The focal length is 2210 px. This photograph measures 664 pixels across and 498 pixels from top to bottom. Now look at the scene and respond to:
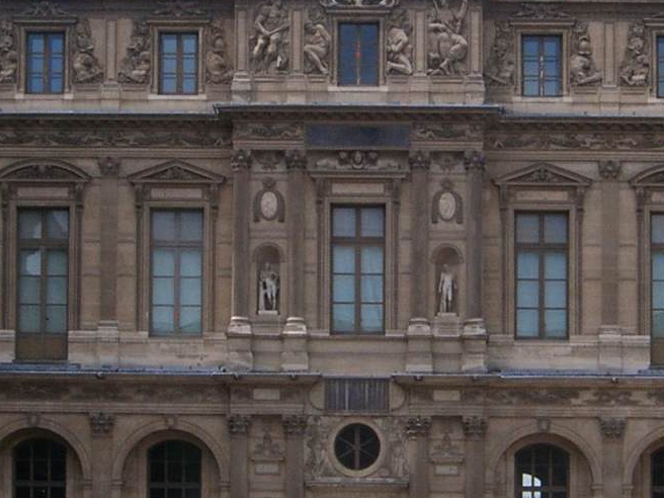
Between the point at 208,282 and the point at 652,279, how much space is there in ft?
33.3

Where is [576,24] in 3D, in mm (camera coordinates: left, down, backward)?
(-5615, -5151, -50518)

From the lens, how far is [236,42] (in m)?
50.3

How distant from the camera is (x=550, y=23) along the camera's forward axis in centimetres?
5053

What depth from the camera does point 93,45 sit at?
5090cm

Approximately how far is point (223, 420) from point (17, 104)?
8.70m

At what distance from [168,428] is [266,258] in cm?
441

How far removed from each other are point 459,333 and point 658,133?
649 centimetres

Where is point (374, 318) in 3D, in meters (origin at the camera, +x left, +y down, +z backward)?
(-0.95, 1.57, -50.08)

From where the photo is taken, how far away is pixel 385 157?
1961 inches

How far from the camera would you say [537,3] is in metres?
50.4

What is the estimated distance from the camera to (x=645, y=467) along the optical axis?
49.8m

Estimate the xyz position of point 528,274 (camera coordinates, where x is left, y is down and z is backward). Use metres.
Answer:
(-4.50, 0.59, -50.34)

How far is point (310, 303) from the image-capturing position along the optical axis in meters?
49.9

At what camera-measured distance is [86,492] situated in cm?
4980

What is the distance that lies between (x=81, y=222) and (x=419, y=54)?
8.63m

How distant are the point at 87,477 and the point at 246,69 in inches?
388

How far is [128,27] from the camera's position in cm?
5091
